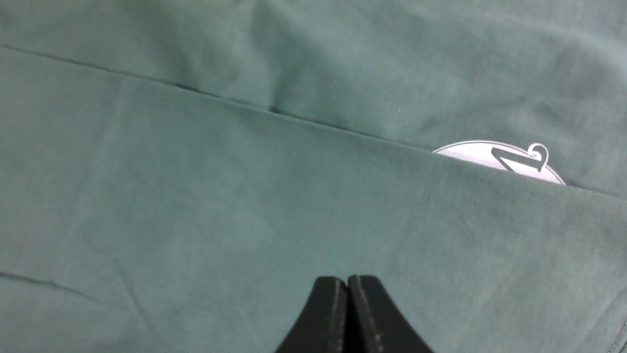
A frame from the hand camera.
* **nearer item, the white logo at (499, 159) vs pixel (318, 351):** pixel (318, 351)
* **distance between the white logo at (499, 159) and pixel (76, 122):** 209 mm
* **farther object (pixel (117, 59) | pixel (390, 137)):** pixel (117, 59)
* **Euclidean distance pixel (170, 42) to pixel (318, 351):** 237 mm
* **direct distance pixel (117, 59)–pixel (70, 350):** 146 mm
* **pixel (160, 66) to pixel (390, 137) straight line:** 125 mm
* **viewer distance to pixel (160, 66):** 285 mm
